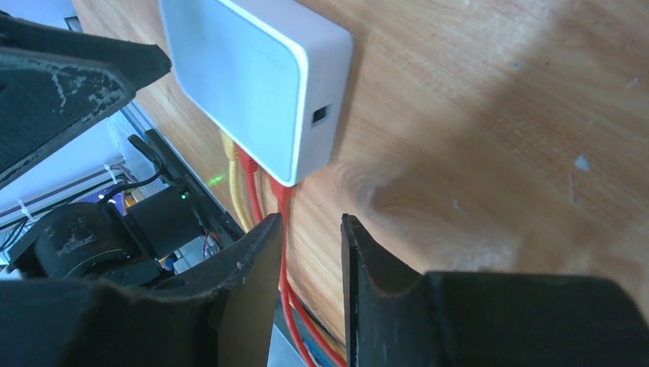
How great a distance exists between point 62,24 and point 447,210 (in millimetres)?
542

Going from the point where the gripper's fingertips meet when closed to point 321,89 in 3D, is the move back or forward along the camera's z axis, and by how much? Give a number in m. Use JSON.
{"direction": "back", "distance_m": 0.035}

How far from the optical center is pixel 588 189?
0.267 feet

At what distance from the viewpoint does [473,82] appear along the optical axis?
8.9 centimetres

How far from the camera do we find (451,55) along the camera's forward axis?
90 mm

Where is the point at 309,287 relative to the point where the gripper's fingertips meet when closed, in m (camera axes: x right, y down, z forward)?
(-0.003, 0.064, 0.103)

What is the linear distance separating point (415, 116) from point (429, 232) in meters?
0.05

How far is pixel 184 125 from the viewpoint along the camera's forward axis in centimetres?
28.5

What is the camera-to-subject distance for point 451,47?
0.293 ft

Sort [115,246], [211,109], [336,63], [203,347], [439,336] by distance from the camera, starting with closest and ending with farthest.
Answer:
[439,336] < [203,347] < [336,63] < [211,109] < [115,246]

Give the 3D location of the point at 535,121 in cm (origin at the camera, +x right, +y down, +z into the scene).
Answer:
(5.4, -1.5, 8.3)

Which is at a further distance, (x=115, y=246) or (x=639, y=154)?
(x=115, y=246)

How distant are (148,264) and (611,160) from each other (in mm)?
326

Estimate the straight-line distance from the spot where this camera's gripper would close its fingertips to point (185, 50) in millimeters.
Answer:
102

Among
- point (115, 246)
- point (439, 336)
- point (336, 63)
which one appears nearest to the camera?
point (439, 336)

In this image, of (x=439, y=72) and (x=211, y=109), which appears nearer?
(x=439, y=72)

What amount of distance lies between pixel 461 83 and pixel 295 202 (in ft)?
0.42

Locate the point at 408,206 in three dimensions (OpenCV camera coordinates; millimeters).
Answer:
(35, 10, 132)

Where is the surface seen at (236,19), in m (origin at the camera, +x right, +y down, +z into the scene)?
(-0.030, -0.058, 0.117)

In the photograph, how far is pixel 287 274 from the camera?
0.901 ft

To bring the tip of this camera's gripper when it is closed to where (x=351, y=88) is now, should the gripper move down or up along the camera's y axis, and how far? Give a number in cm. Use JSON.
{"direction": "up", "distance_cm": 5.3}

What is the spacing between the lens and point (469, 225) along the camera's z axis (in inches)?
4.47

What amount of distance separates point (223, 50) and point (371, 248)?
9.8cm

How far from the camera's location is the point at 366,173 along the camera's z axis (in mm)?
140

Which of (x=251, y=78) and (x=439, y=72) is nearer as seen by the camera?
(x=439, y=72)

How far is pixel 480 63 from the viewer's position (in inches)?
3.38

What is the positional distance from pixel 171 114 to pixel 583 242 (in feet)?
1.00
